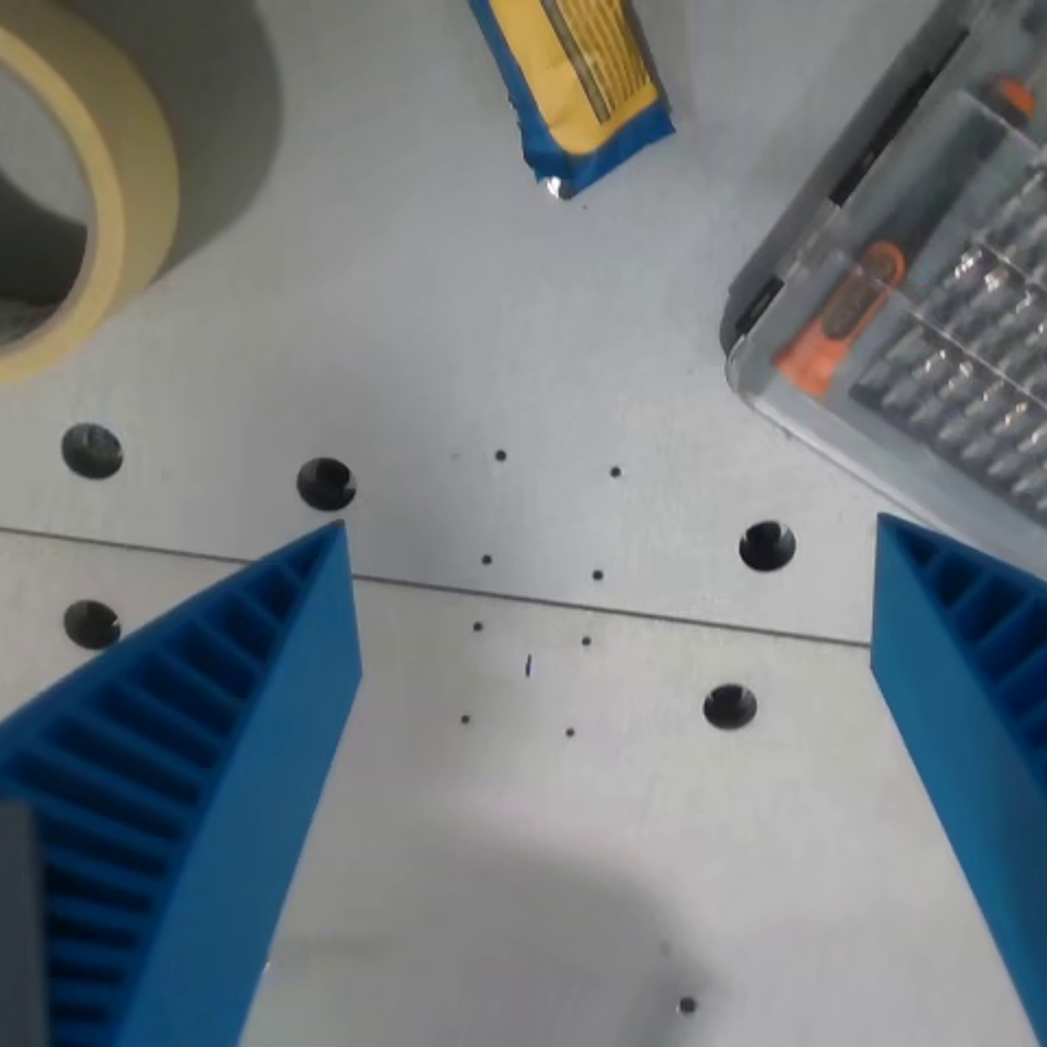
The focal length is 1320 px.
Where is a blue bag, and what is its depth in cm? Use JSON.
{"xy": [574, 86], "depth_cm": 33.4}
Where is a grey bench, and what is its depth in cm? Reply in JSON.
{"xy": [570, 352], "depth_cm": 39.2}
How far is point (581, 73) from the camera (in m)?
0.33
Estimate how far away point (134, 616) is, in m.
0.42
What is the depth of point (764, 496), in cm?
41.2
